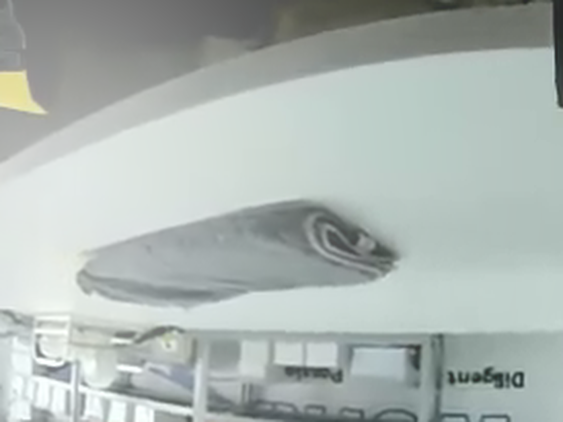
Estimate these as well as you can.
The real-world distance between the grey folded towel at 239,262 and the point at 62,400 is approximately 409 cm.
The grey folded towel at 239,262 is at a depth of 36 cm.
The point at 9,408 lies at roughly 432 cm from the camera.
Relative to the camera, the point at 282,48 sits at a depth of 18 cm.
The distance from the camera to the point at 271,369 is 298 cm.
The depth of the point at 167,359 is 301 cm.
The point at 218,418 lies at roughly 269 cm from the camera.
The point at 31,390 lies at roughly 384 cm from the camera.
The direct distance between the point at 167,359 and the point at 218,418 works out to 61 cm.
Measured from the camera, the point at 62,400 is 348 cm away.
